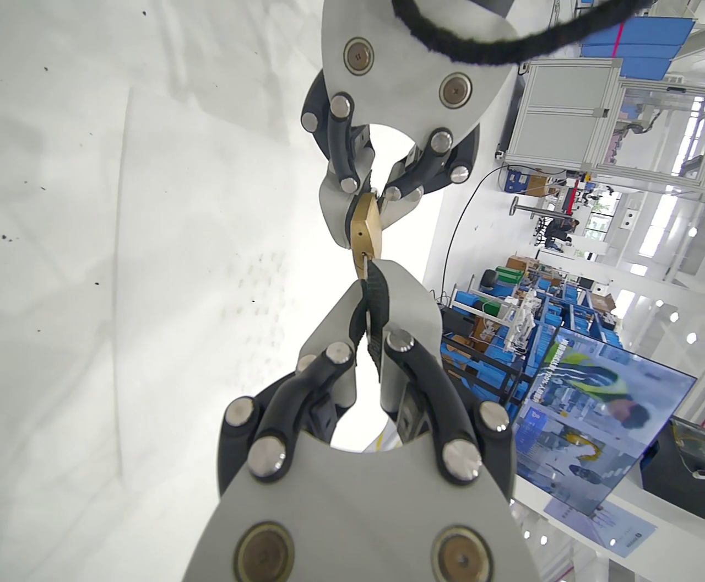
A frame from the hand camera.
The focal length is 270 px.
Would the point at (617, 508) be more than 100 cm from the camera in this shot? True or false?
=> True
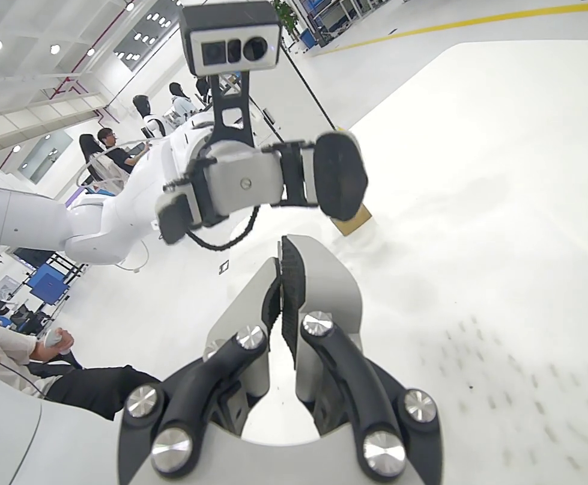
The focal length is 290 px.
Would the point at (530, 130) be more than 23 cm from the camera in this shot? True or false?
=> True
